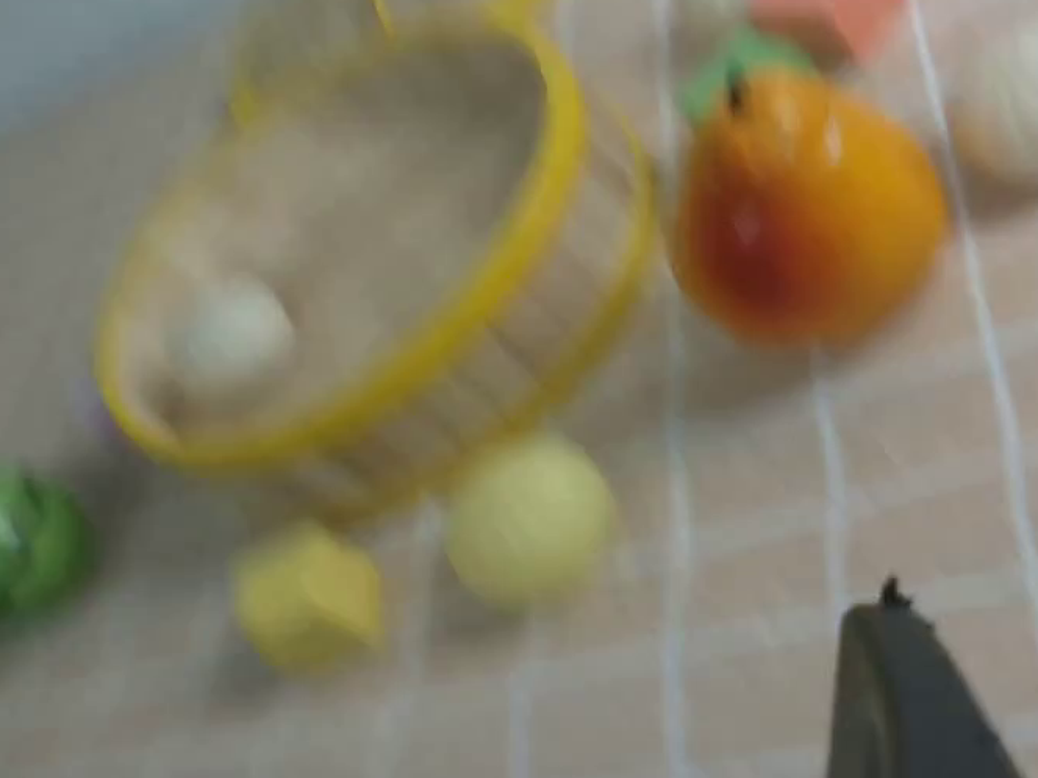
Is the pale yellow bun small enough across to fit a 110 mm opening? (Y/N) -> Y
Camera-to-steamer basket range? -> ~446 mm
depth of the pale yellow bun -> ~410 mm
